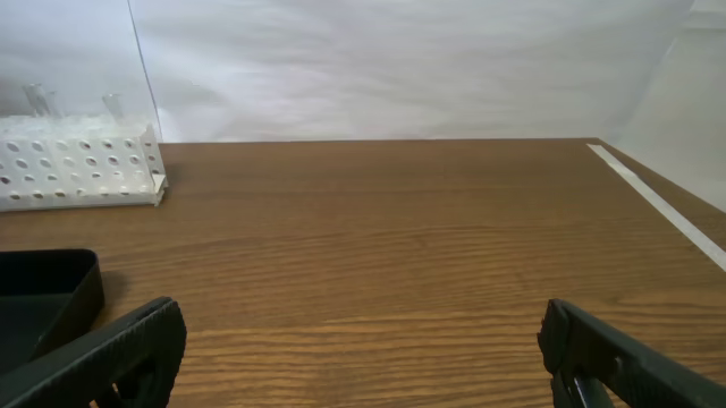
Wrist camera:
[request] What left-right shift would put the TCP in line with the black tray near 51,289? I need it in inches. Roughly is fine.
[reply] Left by 11 inches.
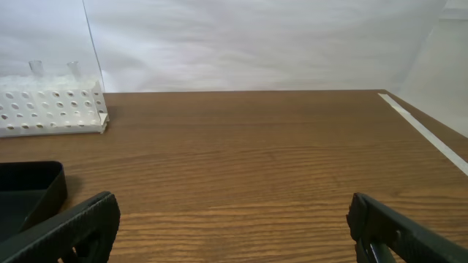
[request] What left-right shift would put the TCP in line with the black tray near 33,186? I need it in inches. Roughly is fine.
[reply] Left by 11 inches.
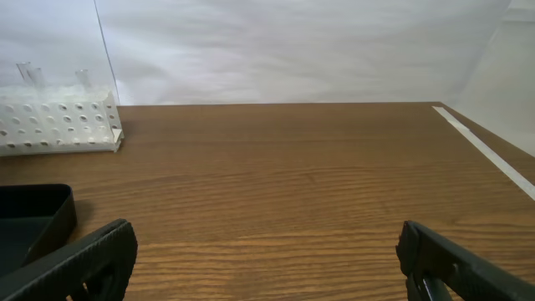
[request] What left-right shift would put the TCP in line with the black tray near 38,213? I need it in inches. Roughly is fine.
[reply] Left by 11 inches.
